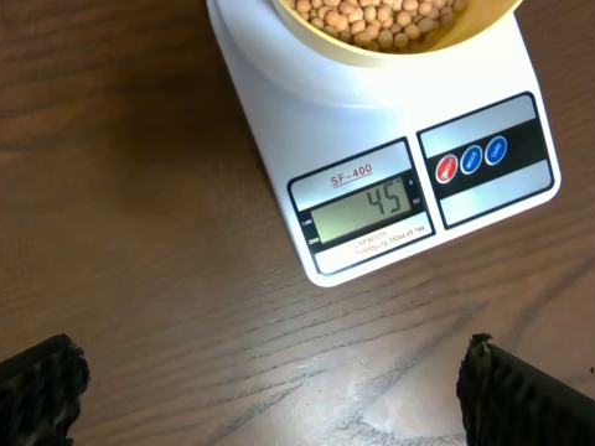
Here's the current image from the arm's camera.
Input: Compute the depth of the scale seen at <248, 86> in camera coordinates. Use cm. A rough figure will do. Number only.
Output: 20
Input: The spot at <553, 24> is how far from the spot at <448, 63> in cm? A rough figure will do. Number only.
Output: 9
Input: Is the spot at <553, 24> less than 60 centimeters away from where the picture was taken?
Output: yes
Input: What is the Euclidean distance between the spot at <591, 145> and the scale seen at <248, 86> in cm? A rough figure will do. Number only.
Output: 21
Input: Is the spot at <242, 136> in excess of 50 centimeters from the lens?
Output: no
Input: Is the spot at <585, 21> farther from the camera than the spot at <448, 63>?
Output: yes
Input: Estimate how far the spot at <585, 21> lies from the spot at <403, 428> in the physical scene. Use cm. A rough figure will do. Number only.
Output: 26
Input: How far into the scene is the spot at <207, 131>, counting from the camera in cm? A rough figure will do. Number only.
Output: 22
